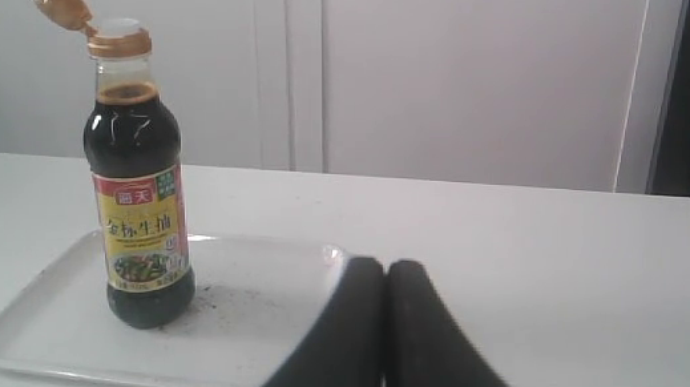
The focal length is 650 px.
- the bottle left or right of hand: Left.
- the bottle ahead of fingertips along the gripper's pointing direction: 33.4 cm.
